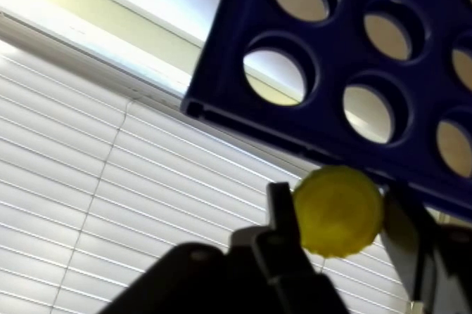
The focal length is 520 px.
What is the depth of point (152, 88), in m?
0.635
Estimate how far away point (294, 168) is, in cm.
71.3
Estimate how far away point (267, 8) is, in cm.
15.9
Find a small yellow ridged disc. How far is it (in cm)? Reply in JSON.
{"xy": [336, 194], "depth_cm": 15.5}
